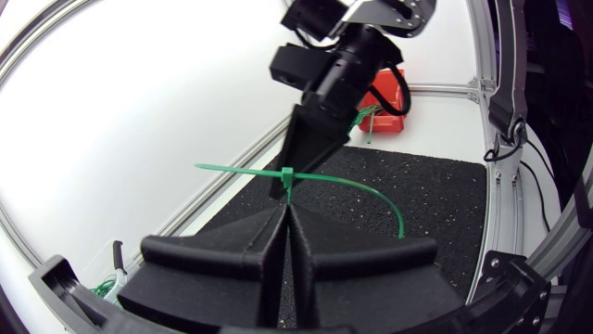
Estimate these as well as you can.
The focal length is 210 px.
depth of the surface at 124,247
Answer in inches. Looks like 17.7in.
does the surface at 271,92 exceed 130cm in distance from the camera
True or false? False.
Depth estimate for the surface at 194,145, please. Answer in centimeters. That's 60.9cm.
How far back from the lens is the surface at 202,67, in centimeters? The camera is 59.1cm from the surface at 202,67.
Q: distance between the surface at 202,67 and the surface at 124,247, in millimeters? Best guess: 623mm.
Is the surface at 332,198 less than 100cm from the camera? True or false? True.
